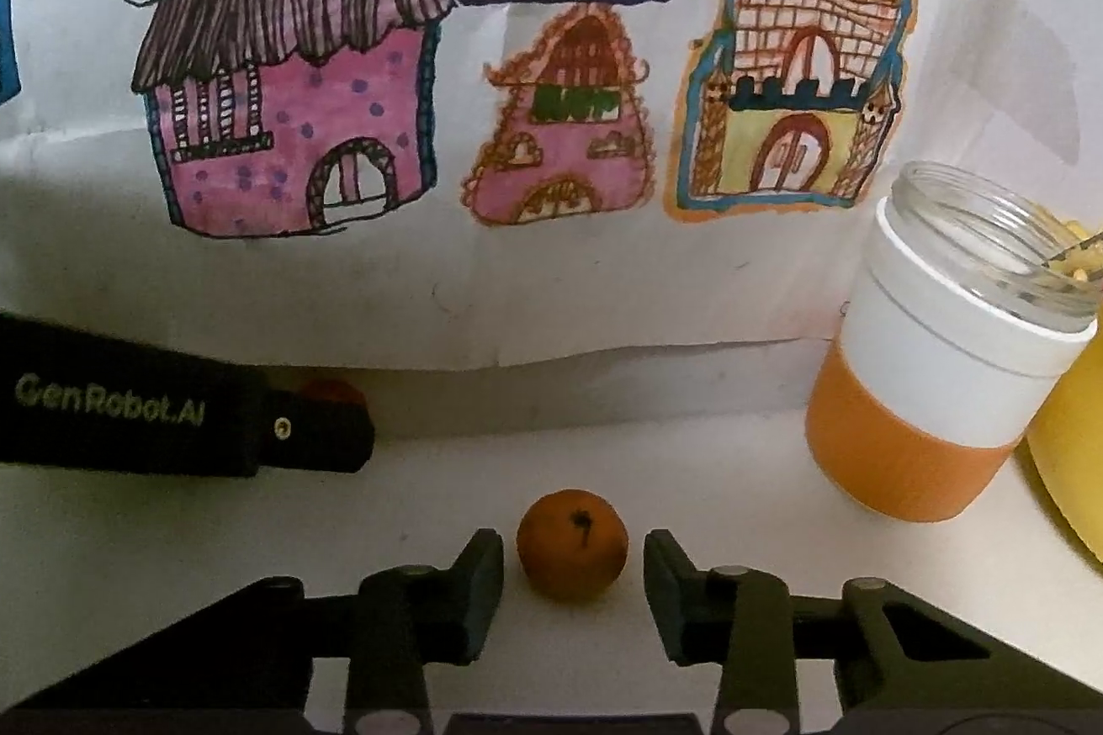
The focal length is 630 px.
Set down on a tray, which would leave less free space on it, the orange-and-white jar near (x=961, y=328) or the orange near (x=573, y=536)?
The orange-and-white jar
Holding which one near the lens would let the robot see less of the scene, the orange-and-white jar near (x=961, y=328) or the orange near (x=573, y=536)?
The orange-and-white jar
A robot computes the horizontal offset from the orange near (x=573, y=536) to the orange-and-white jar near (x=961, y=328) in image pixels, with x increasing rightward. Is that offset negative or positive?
Positive
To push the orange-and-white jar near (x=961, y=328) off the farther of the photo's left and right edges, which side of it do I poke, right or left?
Right
